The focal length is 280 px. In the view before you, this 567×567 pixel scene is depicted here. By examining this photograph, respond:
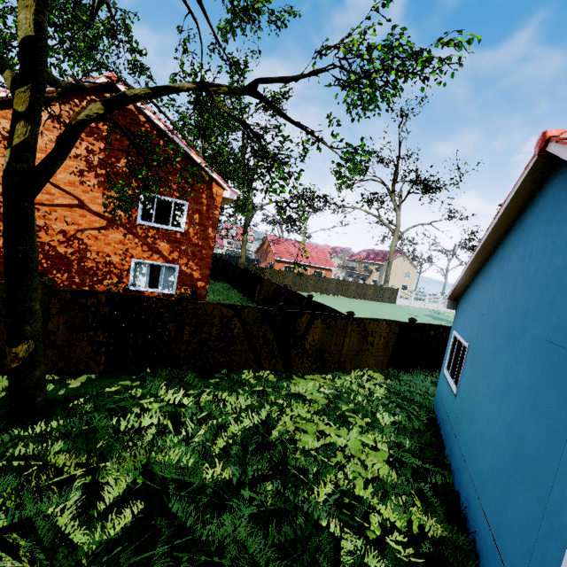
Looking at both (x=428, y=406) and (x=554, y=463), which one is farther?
(x=428, y=406)

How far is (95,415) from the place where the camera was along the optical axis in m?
6.20

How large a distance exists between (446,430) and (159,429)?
7275 mm

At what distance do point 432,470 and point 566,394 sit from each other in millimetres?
4590

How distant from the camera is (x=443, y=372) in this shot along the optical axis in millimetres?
9391

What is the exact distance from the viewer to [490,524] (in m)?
4.33

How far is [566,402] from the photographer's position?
3.27 meters

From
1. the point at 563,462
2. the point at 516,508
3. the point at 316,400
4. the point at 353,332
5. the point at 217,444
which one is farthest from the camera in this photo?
the point at 353,332

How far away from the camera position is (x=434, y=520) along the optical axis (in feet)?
16.8

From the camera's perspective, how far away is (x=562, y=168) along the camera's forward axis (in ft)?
15.0

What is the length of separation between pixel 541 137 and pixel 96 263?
14603 millimetres

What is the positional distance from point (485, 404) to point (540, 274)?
2676 millimetres

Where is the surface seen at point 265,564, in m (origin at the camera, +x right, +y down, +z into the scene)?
(-0.25, 3.85, 3.88)

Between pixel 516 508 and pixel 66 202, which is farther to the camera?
pixel 66 202

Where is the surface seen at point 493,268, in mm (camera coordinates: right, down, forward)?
(5026, -351, 6801)

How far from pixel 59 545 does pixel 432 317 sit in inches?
1524

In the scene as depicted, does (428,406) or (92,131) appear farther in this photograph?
(92,131)

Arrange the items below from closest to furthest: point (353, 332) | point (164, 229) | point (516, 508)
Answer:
point (516, 508), point (353, 332), point (164, 229)

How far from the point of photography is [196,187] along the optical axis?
13.3 m

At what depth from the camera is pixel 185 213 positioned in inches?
524

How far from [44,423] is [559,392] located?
8.80 meters

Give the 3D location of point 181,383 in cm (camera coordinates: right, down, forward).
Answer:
(-293, 285, 811)

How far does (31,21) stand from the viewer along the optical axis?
481cm
